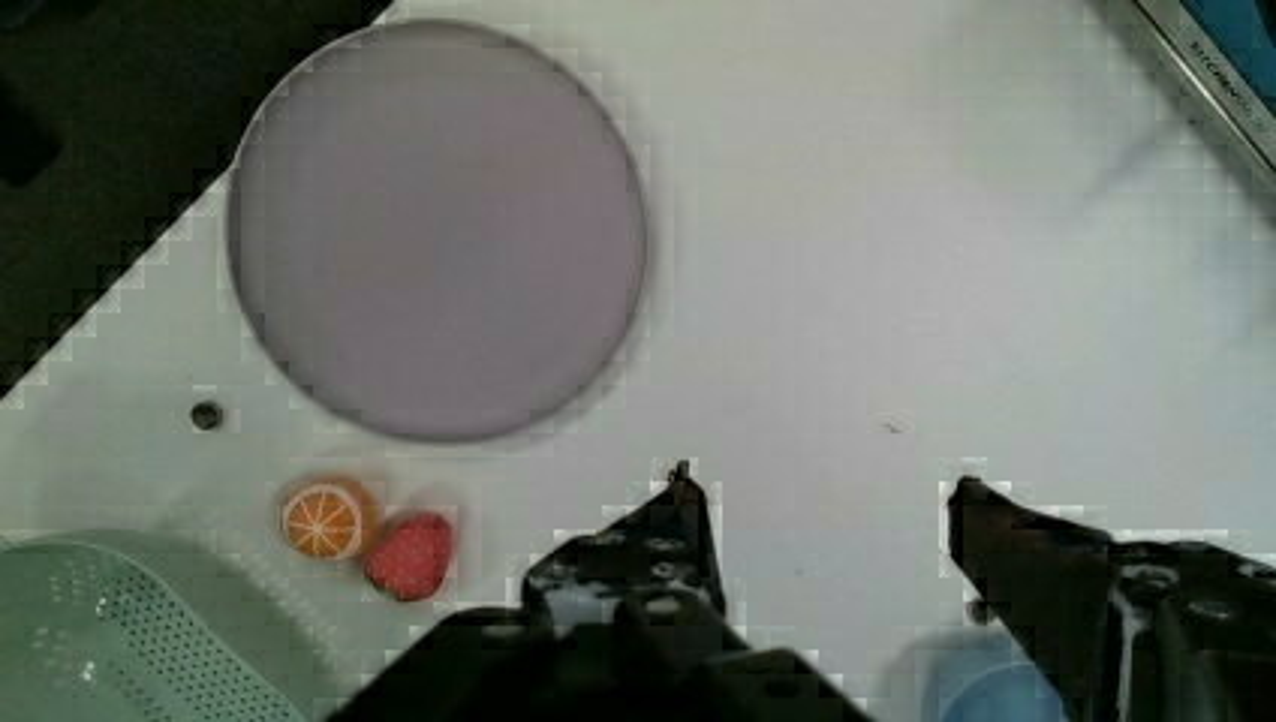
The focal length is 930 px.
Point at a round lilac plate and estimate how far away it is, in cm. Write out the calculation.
Location: (437, 227)
Edges: (230, 230), (645, 230)
Span in the image = 645 - 230 = 415 px
True span: about 22.2 cm
Distance = focal length * true span / span in the image = 930 * 22.2 / 415 = 49.7 cm
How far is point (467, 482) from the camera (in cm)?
52.1
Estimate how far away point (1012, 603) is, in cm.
15.7
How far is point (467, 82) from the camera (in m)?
0.51
